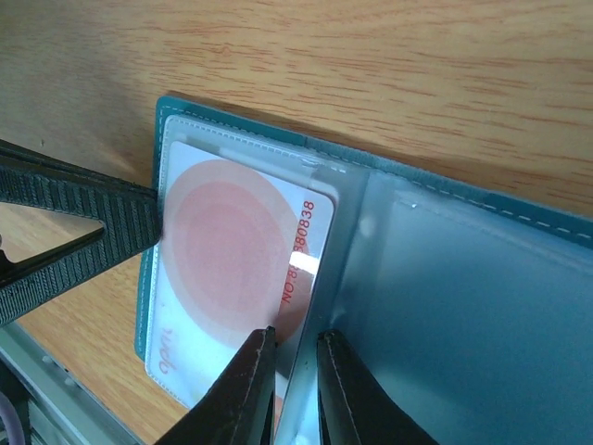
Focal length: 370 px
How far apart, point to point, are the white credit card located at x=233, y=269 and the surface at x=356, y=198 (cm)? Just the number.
4.1

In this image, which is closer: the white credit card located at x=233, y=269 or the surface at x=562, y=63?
surface at x=562, y=63

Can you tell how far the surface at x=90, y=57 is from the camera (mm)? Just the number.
137

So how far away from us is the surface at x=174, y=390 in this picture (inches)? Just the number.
5.0

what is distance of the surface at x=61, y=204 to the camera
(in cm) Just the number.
9.8

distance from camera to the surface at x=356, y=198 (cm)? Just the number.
8.3

